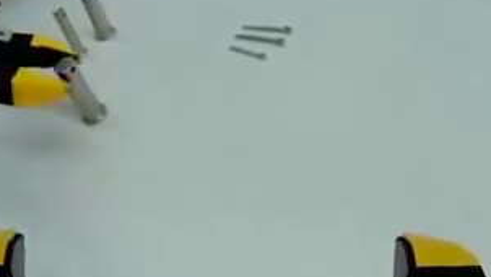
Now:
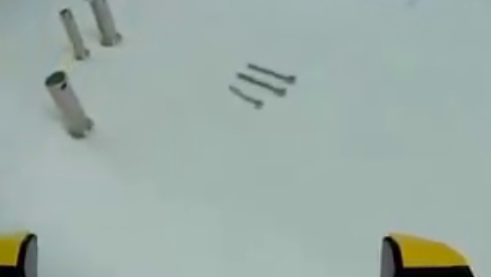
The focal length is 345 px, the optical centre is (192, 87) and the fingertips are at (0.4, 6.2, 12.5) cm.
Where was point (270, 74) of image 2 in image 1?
[266, 30]
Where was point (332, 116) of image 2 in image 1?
[332, 55]
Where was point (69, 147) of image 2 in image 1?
[83, 135]
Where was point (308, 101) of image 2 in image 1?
[307, 48]
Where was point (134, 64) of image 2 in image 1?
[133, 50]
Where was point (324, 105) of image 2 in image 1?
[322, 49]
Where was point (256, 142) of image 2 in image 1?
[263, 97]
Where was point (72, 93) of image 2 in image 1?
[82, 81]
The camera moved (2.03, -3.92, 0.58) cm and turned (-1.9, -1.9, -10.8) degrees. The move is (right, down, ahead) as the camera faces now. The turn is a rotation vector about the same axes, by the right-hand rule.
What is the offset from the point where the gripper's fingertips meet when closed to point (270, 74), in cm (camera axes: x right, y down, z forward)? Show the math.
In image 1: (266, 30)
Lens distortion: small
Without the rotation = (266, 30) rotated by (1.9, 1.9, 10.8) degrees = (289, 34)
Shift in y = 34 − 74 = -40 px
Pixels from centre = 34 − 87 = -53 px
Depth = (focal length × move down − pixels from centre × move ahead) / shift = (345 × (-3.92) − (-53) × 0.58) / (-40) = (-1352.4 − (-30.74)) / (-40) = -1321.66 / (-40) = 33.0 cm
Right of the camera ≈ 7.6 cm
Down from the camera ≈ -1.3 cm
Offset = (right, down, depth) − fingertips = (7.6, -1.3, 33.0) − (0.4, 6.2, 12.5) = (7.2, -7.5, 20.5) cm
If I closed now, would that point be between the fingertips? no
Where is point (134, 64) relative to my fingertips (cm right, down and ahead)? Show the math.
In image 1: (133, 50)
Lens distortion: small
Without the rotation = (133, 50) rotated by (1.9, 1.9, 10.8) degrees = (153, 29)
Shift in y = 29 − 64 = -35 px
Pixels from centre = 29 − 87 = -58 px
Depth = (focal length × move down − pixels from centre × move ahead) / shift = (345 × (-3.92) − (-58) × 0.58) / (-35) = (-1352.4 − (-33.64)) / (-35) = -1318.76 / (-35) = 37.7 cm
Right of the camera ≈ -6.5 cm
Down from the camera ≈ -2.6 cm
Offset = (right, down, depth) − fingertips = (-6.5, -2.6, 37.7) − (0.4, 6.2, 12.5) = (-6.9, -8.8, 25.2) cm
If I closed now, would that point be between the fingertips? no
